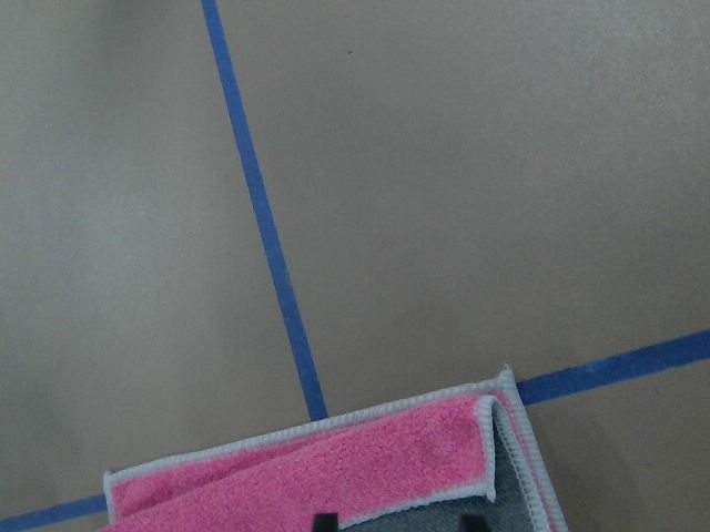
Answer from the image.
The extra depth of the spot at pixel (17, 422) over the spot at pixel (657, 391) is 5.8 in.
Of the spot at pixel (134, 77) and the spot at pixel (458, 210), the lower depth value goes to the spot at pixel (458, 210).
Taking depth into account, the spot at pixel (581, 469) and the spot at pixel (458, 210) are 4.7 in apart.
